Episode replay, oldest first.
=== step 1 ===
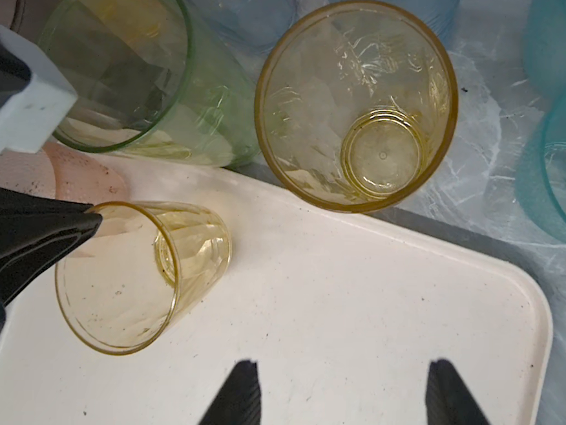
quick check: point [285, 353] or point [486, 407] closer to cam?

point [486, 407]

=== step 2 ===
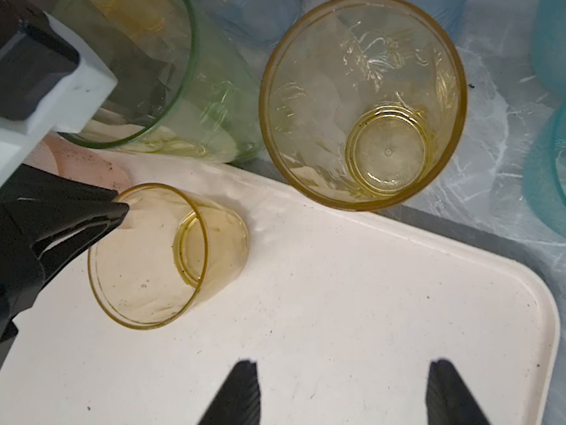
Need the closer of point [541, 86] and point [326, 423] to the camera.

point [541, 86]

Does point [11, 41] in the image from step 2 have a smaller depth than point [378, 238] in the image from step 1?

yes

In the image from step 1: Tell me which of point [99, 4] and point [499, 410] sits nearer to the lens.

point [99, 4]

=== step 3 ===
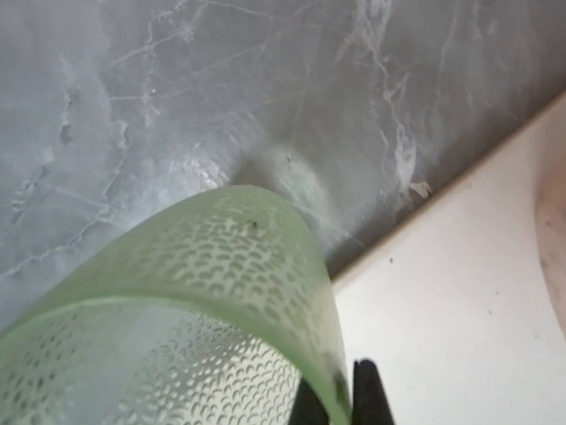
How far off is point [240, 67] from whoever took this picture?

163 mm

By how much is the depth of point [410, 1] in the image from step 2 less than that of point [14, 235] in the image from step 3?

41 mm

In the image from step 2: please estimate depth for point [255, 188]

325 mm

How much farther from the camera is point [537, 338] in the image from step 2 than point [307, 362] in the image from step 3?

179 mm

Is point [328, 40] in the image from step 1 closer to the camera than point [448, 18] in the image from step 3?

no

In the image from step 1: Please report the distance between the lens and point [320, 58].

200 mm

